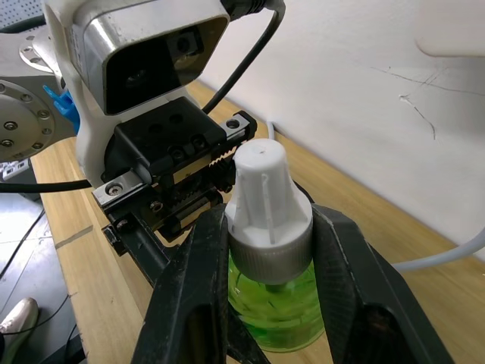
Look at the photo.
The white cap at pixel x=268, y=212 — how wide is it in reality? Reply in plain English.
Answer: To fit around the white cap at pixel x=268, y=212, the fingers should spread 2.6 cm.
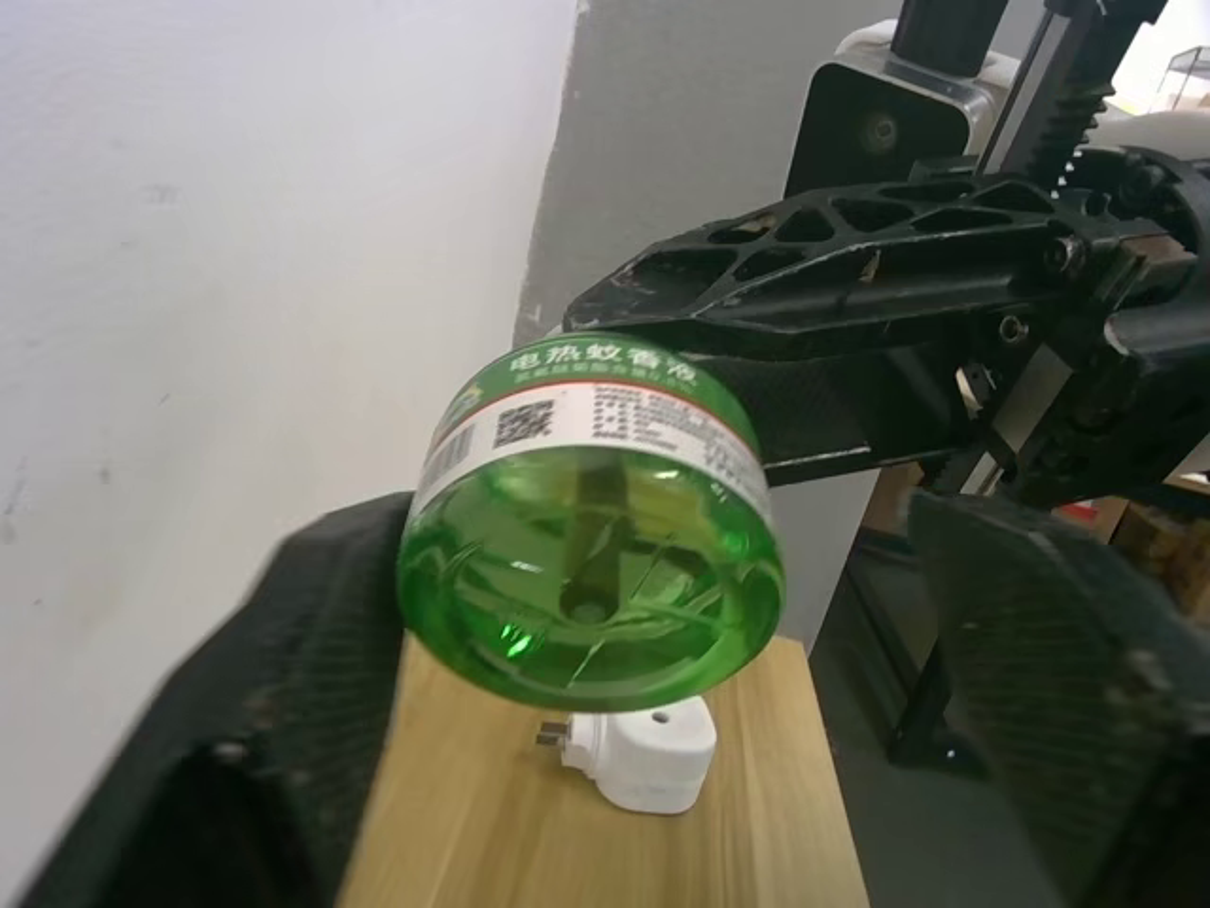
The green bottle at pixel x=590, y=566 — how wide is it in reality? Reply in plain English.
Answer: To fit around the green bottle at pixel x=590, y=566, the fingers should spread 4.0 cm.
